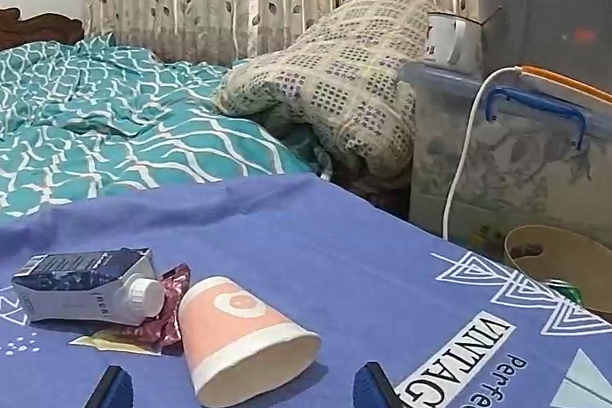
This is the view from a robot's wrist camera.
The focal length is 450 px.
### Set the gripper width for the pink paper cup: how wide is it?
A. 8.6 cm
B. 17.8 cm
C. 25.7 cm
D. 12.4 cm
A

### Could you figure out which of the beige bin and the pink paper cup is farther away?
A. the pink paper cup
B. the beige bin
B

